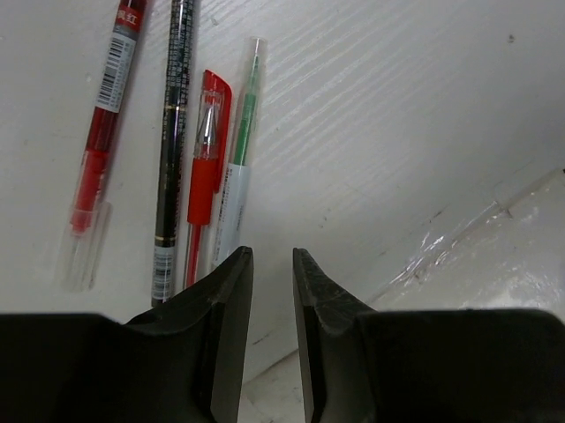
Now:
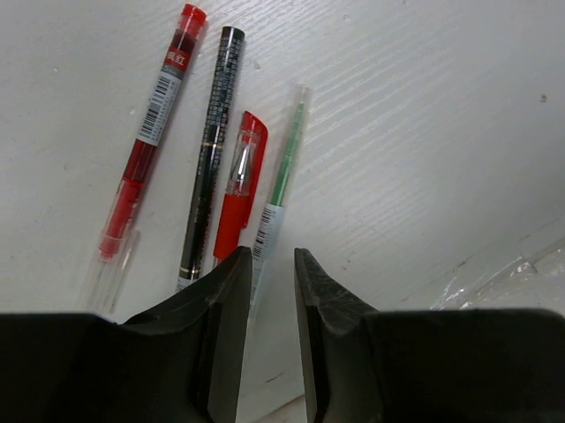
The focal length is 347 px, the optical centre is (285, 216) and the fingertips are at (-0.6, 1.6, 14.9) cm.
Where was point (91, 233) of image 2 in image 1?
[60, 207]
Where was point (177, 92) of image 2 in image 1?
[132, 53]
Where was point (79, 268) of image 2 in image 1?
[52, 245]
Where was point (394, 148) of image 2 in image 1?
[362, 100]
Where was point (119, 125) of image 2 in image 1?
[76, 93]
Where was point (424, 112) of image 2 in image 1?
[390, 60]
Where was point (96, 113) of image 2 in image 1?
[51, 82]
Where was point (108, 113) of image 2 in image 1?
[63, 81]
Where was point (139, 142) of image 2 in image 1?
[99, 109]
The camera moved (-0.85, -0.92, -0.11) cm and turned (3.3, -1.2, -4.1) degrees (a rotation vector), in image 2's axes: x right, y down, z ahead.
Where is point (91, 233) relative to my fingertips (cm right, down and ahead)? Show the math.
In image 1: (60, 207)
Lens distortion: small
With the camera's turn undone = (60, 207) rotated by (-3.3, 1.2, 4.1) degrees = (71, 211)
Disparity in y = 211 - 233 = -22 px
Pixels from centre = 211 - 216 = -5 px
Depth = (focal length · move down - pixels from centre · move ahead) / disparity = (347 · (-0.92) - (-5) · (-0.11)) / (-22) = (-319.24 - 0.55) / (-22) = -319.79 / (-22) = 14.5 cm
Right of the camera = (x - centre x) · depth / focal length = (91 - 285) · 14.5 / 347 = -8.1 cm
Down from the camera = (y - centre y) · depth / focal length = (233 - 216) · 14.5 / 347 = 0.7 cm
Offset = (right, down, depth) - fingertips = (-8.1, 0.7, 14.5) - (-0.6, 1.6, 14.9) = (-7.5, -0.9, -0.4) cm
If I closed now, would that point be between the fingertips? no
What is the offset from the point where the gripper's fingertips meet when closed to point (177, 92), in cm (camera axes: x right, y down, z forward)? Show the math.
In image 1: (132, 53)
Lens distortion: small
With the camera's turn undone = (132, 53) rotated by (-3.3, 1.2, 4.1) degrees = (155, 68)
Disparity in y = 68 - 92 = -24 px
Pixels from centre = 68 - 216 = -148 px
Depth = (focal length · move down - pixels from centre · move ahead) / disparity = (347 · (-0.92) - (-148) · (-0.11)) / (-24) = (-319.24 - 16.28) / (-24) = -335.52 / (-24) = 14.0 cm
Right of the camera = (x - centre x) · depth / focal length = (177 - 285) · 14.0 / 347 = -4.4 cm
Down from the camera = (y - centre y) · depth / focal length = (92 - 216) · 14.0 / 347 = -5.0 cm
Offset = (right, down, depth) - fingertips = (-4.4, -5.0, 14.0) - (-0.6, 1.6, 14.9) = (-3.8, -6.6, -0.9) cm
If I closed now, would that point be between the fingertips? no
